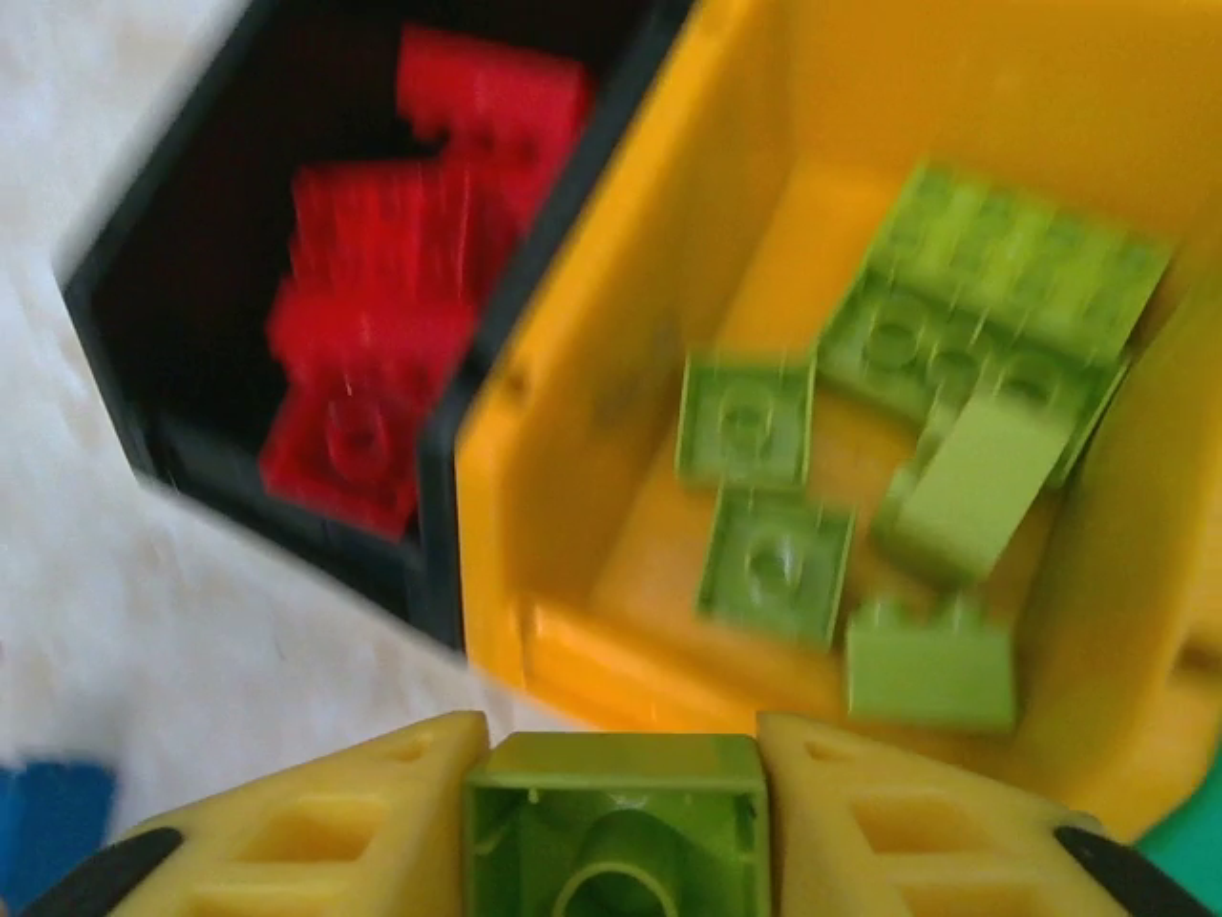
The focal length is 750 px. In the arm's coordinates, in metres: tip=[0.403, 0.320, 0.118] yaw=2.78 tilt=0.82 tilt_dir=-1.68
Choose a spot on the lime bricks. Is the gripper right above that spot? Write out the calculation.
Lime bricks: pixel (774, 554)
Spot straight below the gripper: (616, 750)
Gap right in the picture ≈ 0.018 m
Gap up in the picture ≈ 0.041 m
Picture right, in the arm's axes = (cos(yaw), sin(yaw)) = (cos(2.78), sin(2.78)) = (-0.935, 0.354)
Picture up, in the arm's axes = (-sin(yaw), cos(yaw)) = (-0.354, -0.935)
Move = gap right × picture right + gap up × picture up = 0.018 × (-0.935, 0.354) + 0.041 × (-0.354, -0.935) = (-0.031, -0.032) m
New position = tip + move = (0.403, 0.320) + (-0.031, -0.032) = (0.372, 0.288) m
Length of the move = √((-0.031)² + (-0.032)²) = 0.045 m
Lined up (within 0.02 m)? 0.045 ≥ 0.02, so no
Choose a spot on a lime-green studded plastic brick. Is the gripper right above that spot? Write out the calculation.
Lime-green studded plastic brick: pixel (615, 851)
Spot straight below the gripper: (616, 750)
Gap right in the picture ≈ 0.004 m
Gap up in the picture ≈ -0.009 m
Picture right, in the arm's axes = (cos(yaw), sin(yaw)) = (cos(2.78), sin(2.78)) = (-0.935, 0.354)
Picture up, in the arm's axes = (-sin(yaw), cos(yaw)) = (-0.354, -0.935)
Move = gap right × picture right + gap up × picture up = 0.004 × (-0.935, 0.354) + (-0.009) × (-0.354, -0.935) = (-0.001, 0.010) m
New position = tip + move = (0.403, 0.320) + (-0.001, 0.010) = (0.402, 0.330) m
Length of the move = √((-0.001)² + 0.010²) = 0.010 m
Lined up (within 0.02 m)? 0.010 < 0.02, so yes
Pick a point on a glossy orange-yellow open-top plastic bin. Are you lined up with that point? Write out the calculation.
Glossy orange-yellow open-top plastic bin: pixel (573, 478)
Spot straight below the gripper: (616, 750)
Gap right in the picture ≈ -0.022 m
Gap up in the picture ≈ 0.054 m
Picture right, in the arm's axes = (cos(yaw), sin(yaw)) = (cos(2.78), sin(2.78)) = (-0.935, 0.354)
Picture up, in the arm's axes = (-sin(yaw), cos(yaw)) = (-0.354, -0.935)
Move = gap right × picture right + gap up × picture up = -0.022 × (-0.935, 0.354) + 0.054 × (-0.354, -0.935) = (0.001, -0.058) m
New position = tip + move = (0.403, 0.320) + (0.001, -0.058) = (0.404, 0.262) m
Length of the move = √(0.001² + (-0.058)²) = 0.058 m
Lined up (within 0.02 m)? 0.058 ≥ 0.02, so no
